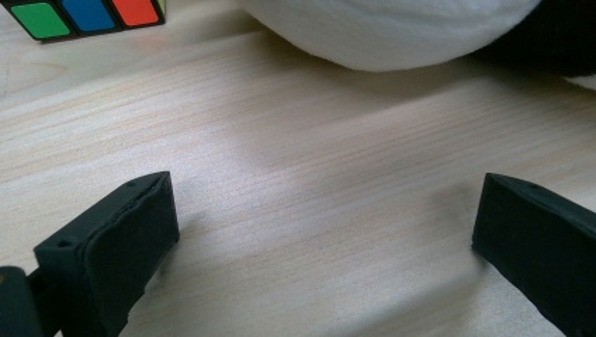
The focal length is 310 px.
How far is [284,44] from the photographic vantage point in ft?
0.439

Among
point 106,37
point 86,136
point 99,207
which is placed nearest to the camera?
point 99,207

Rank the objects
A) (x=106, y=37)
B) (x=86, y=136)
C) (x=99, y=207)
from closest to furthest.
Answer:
1. (x=99, y=207)
2. (x=86, y=136)
3. (x=106, y=37)

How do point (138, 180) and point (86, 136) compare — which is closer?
point (138, 180)

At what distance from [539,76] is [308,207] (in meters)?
0.111

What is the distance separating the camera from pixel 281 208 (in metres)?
0.101

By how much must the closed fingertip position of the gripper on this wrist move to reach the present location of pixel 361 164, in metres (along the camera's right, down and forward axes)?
(0.013, -0.009, -0.006)

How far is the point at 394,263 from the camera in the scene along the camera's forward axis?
9.3 centimetres

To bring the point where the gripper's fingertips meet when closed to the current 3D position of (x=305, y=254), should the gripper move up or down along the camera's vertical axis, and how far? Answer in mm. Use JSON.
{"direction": "down", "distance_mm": 19}

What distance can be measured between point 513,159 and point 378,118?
0.050 m

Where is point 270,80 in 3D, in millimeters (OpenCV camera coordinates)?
(-11, -36, 125)

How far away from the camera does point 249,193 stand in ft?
0.339

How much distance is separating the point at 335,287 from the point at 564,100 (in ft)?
0.383

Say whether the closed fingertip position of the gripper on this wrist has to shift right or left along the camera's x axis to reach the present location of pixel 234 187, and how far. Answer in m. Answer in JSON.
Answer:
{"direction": "left", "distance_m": 0.031}

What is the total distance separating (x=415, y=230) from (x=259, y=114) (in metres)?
0.069

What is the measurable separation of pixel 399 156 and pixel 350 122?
0.072 ft

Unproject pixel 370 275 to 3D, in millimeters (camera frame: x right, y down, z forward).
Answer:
(22, 32, 91)

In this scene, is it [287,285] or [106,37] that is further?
[106,37]

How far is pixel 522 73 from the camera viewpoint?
0.126 meters

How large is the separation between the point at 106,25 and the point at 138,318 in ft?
0.399

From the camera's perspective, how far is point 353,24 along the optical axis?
81 millimetres

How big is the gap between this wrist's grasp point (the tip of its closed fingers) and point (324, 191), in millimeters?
10

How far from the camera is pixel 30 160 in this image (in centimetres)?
10.9

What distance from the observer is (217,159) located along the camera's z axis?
109 mm

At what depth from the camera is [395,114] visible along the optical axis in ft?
0.384

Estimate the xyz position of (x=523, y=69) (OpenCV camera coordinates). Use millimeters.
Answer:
(94, -42, 127)

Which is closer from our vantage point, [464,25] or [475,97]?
[464,25]
